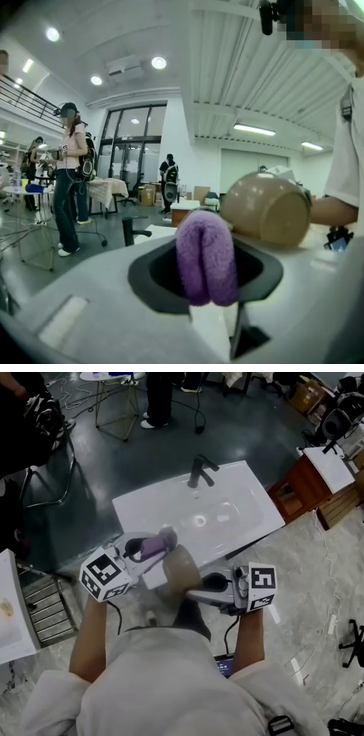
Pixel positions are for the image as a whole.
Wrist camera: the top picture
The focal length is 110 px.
need distance the spot at (x=182, y=99) to the spot at (x=136, y=109)
A) 2.6 meters
B) 7.1 meters
C) 4.3 meters
C

what depth is the spot at (x=182, y=99) at
A) 1.8 meters
B) 3.1 meters
C) 5.3 meters
A

how far away is the spot at (x=115, y=208) from the camera in this shot
A) 1.2 meters
B) 1.7 meters
C) 2.4 meters
D) 0.8 meters
C

Which of the spot at (x=136, y=109) and the spot at (x=287, y=139) is at the front, depth-wise?
A) the spot at (x=287, y=139)
B) the spot at (x=136, y=109)
A

Estimate depth: the spot at (x=298, y=135).
A) 2.3 meters
B) 1.2 meters
A

quick check: the spot at (x=199, y=125) or the spot at (x=125, y=93) closer to cam?
A) the spot at (x=125, y=93)
B) the spot at (x=199, y=125)
B

what is distance between the spot at (x=287, y=139) and the spot at (x=199, y=125)
A) 2.2 meters
B) 3.5 meters
C) 5.7 meters
D) 9.2 meters
B

